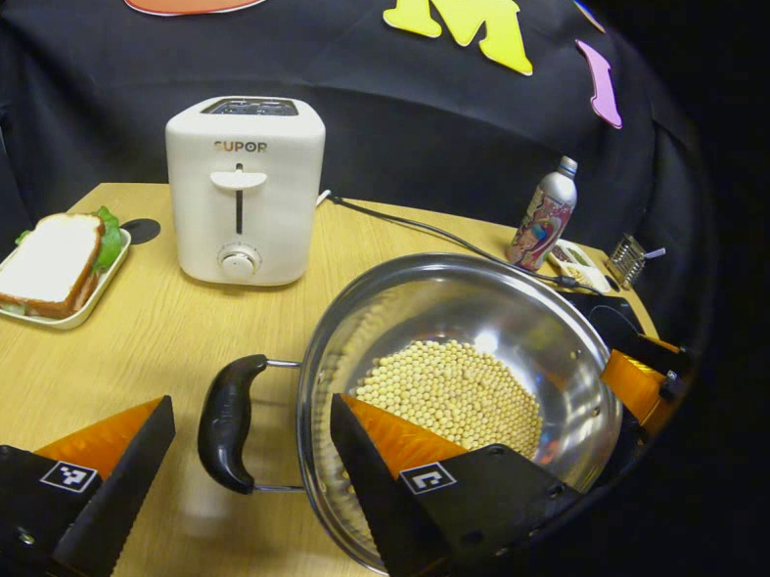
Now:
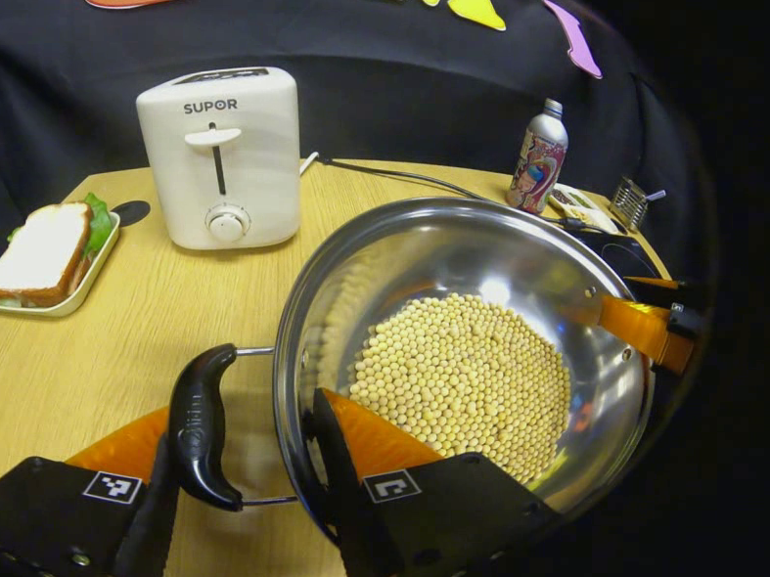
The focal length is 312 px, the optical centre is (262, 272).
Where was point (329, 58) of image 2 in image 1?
[352, 92]
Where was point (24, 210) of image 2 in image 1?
[33, 210]
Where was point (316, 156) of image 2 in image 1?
[327, 194]
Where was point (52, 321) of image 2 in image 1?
[54, 333]
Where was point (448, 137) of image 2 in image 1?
[457, 183]
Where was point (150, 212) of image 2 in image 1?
[160, 234]
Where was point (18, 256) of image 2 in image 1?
[25, 263]
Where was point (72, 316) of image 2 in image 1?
[76, 331]
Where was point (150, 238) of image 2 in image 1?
[158, 261]
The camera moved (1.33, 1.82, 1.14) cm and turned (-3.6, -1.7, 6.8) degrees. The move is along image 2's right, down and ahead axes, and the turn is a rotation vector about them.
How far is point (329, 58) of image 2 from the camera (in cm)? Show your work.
Same point in image 1: (352, 92)
Lens distortion: too large to triangulate
Depth ≈ 37.8 cm
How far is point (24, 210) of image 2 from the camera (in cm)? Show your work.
Same point in image 1: (33, 210)
Lens distortion: too large to triangulate
Depth ≈ 48.3 cm
